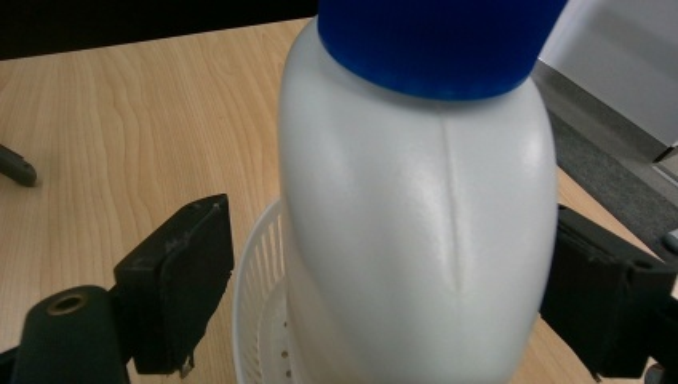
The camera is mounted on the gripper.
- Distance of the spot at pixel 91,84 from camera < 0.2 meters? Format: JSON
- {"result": false}
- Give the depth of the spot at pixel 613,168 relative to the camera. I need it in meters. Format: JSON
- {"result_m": 1.203}
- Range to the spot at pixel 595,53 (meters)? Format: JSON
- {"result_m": 1.295}
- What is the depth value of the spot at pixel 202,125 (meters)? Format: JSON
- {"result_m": 0.347}
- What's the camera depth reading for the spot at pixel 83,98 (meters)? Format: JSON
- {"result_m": 0.364}
